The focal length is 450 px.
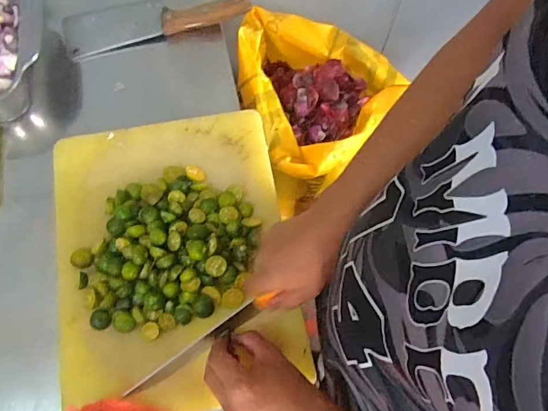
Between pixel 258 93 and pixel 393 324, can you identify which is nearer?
pixel 393 324

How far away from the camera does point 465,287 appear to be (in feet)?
0.73

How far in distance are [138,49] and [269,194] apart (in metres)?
0.35

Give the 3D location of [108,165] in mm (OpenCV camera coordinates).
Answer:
(-232, -54, 636)

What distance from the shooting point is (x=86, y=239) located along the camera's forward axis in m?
0.60

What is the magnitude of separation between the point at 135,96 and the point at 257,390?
0.56 metres

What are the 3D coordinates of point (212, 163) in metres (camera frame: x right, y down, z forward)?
(-0.088, -0.060, 0.647)

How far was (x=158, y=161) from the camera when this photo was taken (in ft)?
2.10

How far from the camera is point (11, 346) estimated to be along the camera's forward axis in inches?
22.50

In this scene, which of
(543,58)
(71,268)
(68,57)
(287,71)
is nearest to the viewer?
(543,58)

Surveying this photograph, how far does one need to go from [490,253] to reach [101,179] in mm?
541

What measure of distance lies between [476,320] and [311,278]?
29.4 cm

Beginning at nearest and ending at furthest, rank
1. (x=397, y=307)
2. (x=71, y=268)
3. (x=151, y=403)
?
(x=397, y=307), (x=151, y=403), (x=71, y=268)

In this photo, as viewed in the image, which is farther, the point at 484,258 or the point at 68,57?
the point at 68,57

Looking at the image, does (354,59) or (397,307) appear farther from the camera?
(354,59)

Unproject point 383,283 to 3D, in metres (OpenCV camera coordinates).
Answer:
(0.073, 0.052, 0.294)

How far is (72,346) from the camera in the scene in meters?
0.55

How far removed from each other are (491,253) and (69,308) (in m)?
0.51

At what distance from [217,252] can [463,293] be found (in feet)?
1.27

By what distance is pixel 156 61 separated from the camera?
0.78m

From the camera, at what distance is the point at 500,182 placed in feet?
0.70

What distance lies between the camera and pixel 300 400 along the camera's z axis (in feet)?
1.50

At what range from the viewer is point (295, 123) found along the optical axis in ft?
2.73
